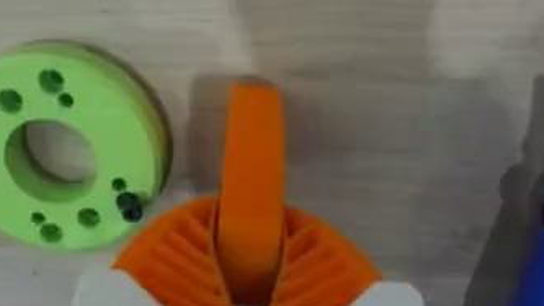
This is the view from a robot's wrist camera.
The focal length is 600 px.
**What's the extra depth of the spot at pixel 384,175 beyond the spot at pixel 84,66, in mm?**
41 millimetres.

**In this picture, how far from the camera is the spot at pixel 59,162, in mm?**
259 millimetres.

**Find the distance between the spot at pixel 486,30 and the camera. Answer in mm.**
241 millimetres.

**Where along the depth axis is the spot at pixel 286,99, counting from the camera, in mm?**
250 millimetres.

